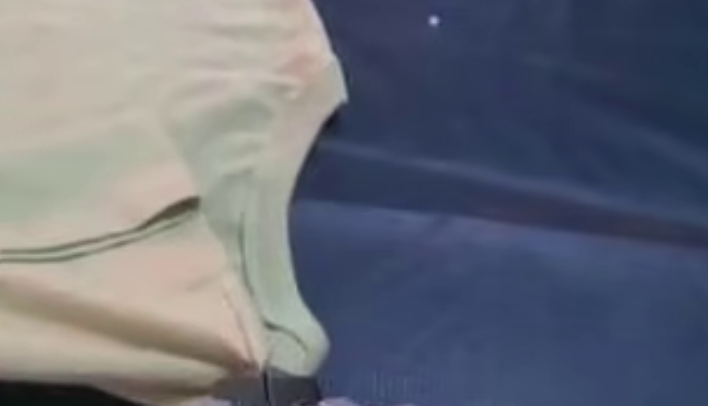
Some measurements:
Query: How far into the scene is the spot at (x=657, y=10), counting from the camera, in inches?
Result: Maybe 17.5 inches.
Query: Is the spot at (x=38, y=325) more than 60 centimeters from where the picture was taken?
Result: No
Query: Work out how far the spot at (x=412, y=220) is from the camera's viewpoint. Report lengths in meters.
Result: 0.331 meters or so.
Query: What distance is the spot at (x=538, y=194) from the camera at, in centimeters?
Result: It's roughly 35.0 centimeters from the lens.
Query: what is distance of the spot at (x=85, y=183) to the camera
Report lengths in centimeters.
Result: It's 29.6 centimeters away.
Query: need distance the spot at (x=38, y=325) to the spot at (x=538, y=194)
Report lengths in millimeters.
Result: approx 216 millimeters
